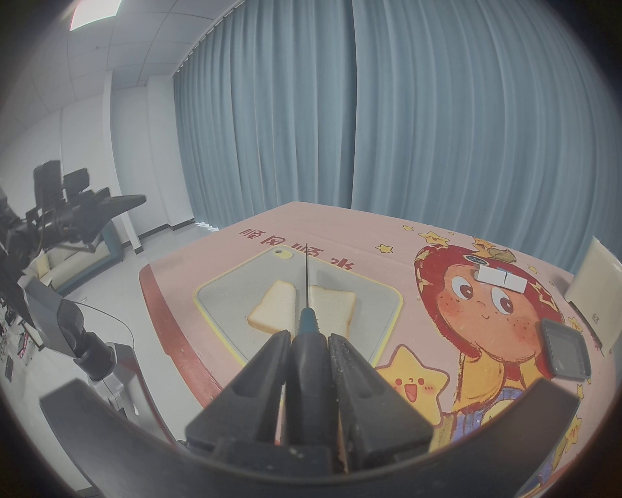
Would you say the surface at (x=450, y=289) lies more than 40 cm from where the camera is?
nope
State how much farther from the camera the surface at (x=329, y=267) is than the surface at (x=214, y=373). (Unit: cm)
14.9
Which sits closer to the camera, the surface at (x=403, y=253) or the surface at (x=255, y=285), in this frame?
surface at (x=255, y=285)
